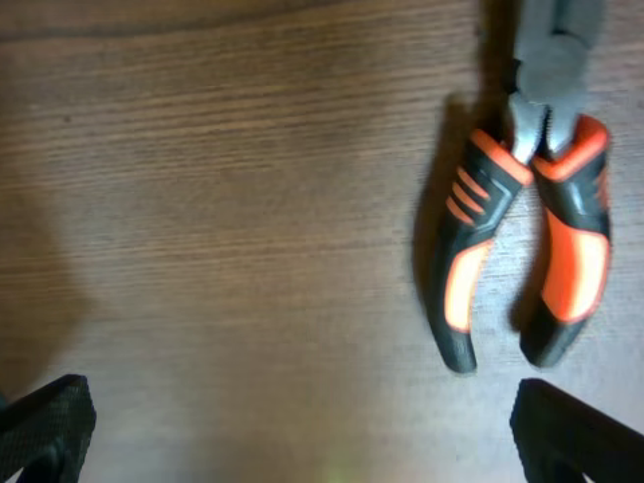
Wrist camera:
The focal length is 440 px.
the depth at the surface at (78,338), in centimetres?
Maybe 17.5 centimetres.
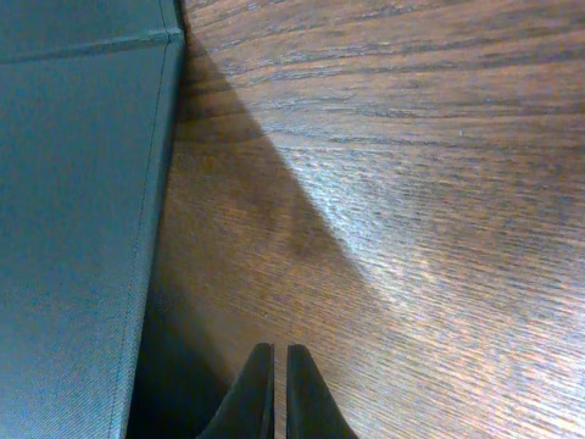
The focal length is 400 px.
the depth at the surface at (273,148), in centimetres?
Maybe 11.2 centimetres.
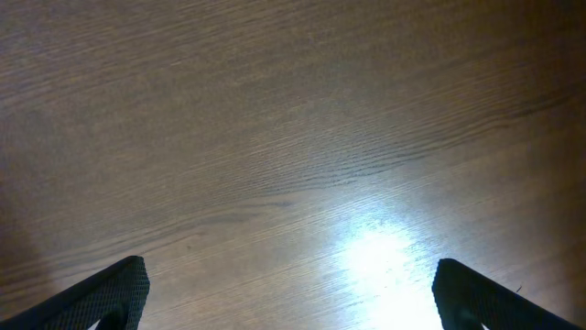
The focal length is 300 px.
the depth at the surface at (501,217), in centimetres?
Maybe 37.5 centimetres.
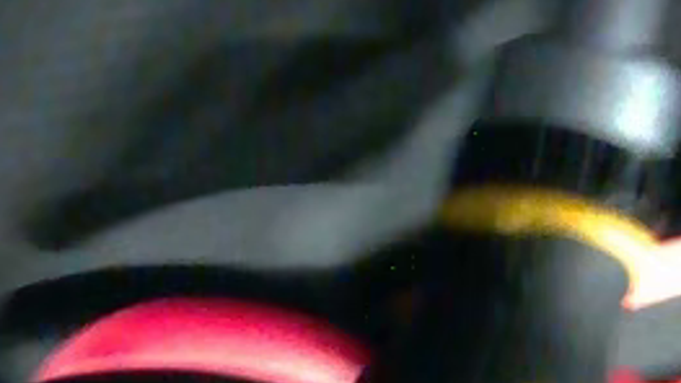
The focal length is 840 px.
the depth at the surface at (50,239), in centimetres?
Maybe 12.1 centimetres.
